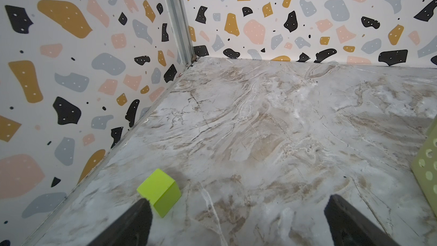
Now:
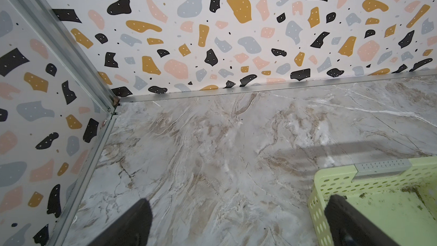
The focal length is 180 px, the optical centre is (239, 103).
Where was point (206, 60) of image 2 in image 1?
[286, 24]
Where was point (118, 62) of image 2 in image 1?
[207, 17]
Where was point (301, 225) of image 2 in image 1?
[401, 188]
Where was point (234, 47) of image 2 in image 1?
[319, 10]
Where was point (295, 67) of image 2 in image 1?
[387, 45]
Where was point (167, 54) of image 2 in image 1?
[250, 13]
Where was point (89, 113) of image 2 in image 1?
[173, 59]
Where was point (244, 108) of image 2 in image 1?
[320, 74]
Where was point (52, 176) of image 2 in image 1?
[136, 90]
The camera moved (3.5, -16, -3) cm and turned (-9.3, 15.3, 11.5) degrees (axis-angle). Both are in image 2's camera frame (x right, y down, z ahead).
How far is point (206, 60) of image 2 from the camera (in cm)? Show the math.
Same point in image 1: (286, 24)
Lens distortion: small, but non-square pixels can throw off triangulation
Depth by eye ~ 44.8 cm
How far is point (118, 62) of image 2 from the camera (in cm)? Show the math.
Same point in image 1: (207, 17)
Lens distortion: small, but non-square pixels can throw off triangulation
Depth by eye ~ 42.6 cm
